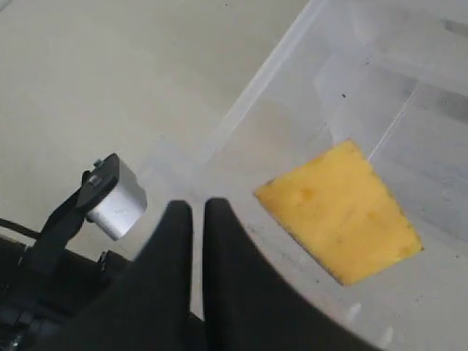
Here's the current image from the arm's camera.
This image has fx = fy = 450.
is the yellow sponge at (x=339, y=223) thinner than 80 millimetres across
Yes.
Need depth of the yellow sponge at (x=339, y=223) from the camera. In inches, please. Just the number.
5.9
